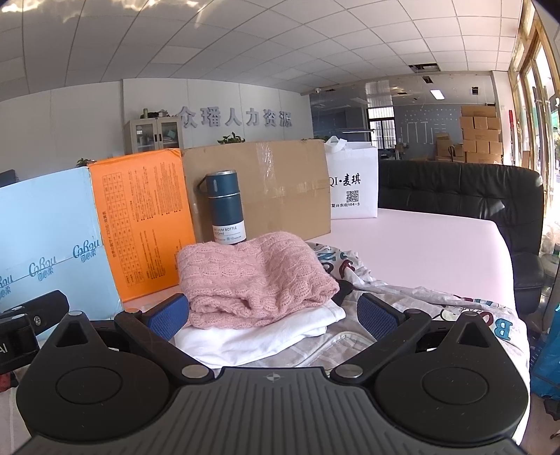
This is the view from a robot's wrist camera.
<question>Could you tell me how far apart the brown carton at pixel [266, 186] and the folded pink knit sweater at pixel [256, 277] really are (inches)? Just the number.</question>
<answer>12.4</answer>
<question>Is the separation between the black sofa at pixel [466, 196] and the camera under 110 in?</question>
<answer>yep</answer>
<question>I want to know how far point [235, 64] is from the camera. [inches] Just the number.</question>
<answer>141.4</answer>
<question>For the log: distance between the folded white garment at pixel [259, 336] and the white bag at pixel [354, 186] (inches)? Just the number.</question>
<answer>26.3</answer>
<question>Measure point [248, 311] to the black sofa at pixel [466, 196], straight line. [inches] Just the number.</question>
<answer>65.4</answer>
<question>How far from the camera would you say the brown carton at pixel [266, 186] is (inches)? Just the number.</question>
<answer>24.9</answer>
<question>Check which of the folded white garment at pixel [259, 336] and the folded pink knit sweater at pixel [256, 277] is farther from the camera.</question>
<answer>folded pink knit sweater</answer>
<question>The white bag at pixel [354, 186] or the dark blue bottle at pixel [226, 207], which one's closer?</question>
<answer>dark blue bottle</answer>
